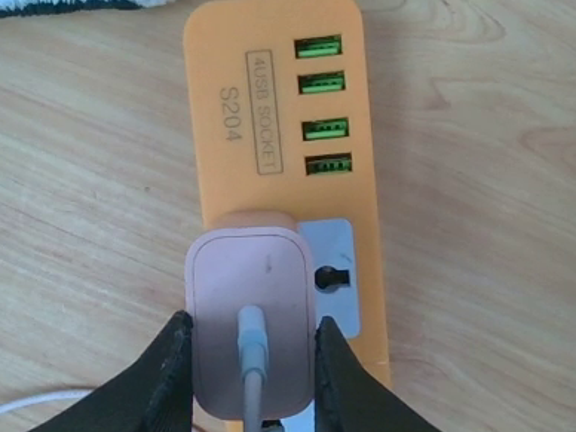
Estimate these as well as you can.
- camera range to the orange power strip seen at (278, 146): 0.173 m
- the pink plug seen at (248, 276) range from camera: 0.135 m
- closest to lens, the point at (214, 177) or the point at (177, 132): The point at (214, 177)
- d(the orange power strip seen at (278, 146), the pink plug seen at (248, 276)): 0.050 m
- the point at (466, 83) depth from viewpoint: 0.201 m
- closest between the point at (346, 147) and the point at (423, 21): The point at (346, 147)
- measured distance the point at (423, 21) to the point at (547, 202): 0.069 m
